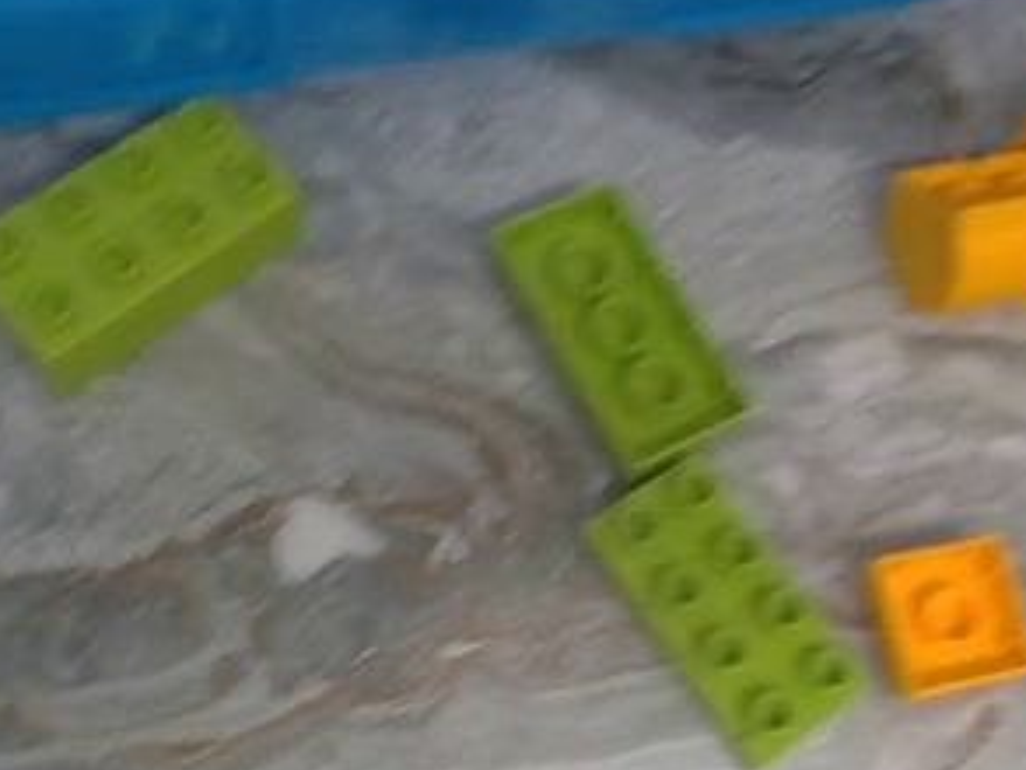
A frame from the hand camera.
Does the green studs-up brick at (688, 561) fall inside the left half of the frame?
No.

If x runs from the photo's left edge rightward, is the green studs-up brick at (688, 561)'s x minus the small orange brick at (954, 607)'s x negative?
Yes.

